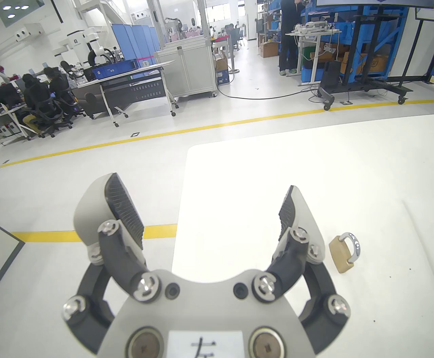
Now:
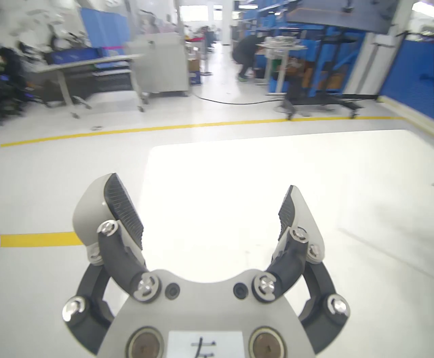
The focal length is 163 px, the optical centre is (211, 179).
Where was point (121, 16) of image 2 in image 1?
[149, 26]
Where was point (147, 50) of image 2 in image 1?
[175, 56]
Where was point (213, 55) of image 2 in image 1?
[239, 52]
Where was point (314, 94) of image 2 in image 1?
[354, 79]
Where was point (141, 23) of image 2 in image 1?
[168, 30]
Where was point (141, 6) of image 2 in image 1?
[167, 15]
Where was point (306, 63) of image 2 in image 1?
[342, 47]
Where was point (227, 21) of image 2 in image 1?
[252, 15]
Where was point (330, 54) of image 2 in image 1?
[369, 35]
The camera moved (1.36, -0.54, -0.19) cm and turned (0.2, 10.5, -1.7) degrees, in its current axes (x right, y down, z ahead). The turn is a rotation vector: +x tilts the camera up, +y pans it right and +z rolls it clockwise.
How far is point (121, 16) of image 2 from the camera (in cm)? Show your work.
Same point in image 1: (149, 26)
Lens distortion: too large to triangulate
Depth by eye ≈ 505.8 cm
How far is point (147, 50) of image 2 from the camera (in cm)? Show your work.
Same point in image 1: (175, 56)
Lens distortion: too large to triangulate
Depth by eye ≈ 244.6 cm
